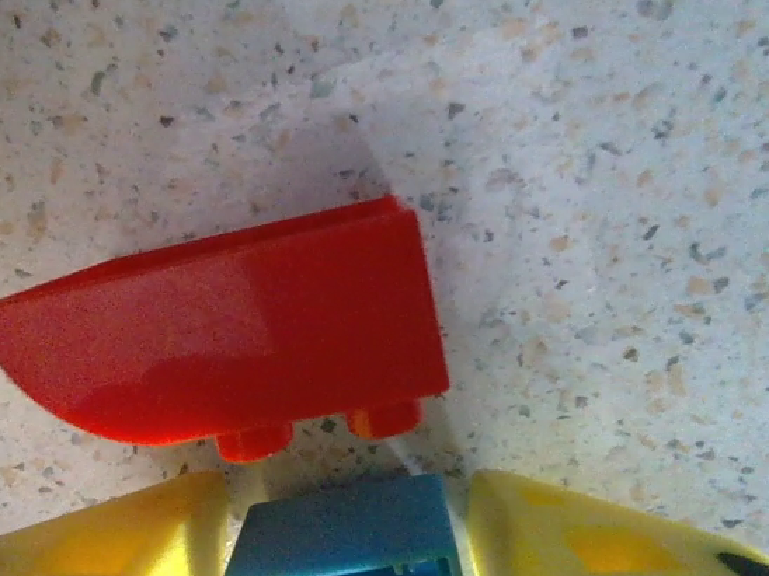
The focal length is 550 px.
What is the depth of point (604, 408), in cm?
8.9
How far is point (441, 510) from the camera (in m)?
0.079
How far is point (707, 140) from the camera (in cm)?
7.9
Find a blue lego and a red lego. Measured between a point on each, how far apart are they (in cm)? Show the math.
Blue lego: pixel (362, 554), depth ≈ 7.3 cm
Red lego: pixel (232, 337), depth ≈ 5.6 cm
Gap in the image plane ≈ 3.3 cm
Depth gap = 7.3 - 5.6 = 1.7 cm
Distance = sqrt(gap in the image plane^2 + depth gap^2) = sqrt(3.3^2 + 1.7^2) = 3.7 cm
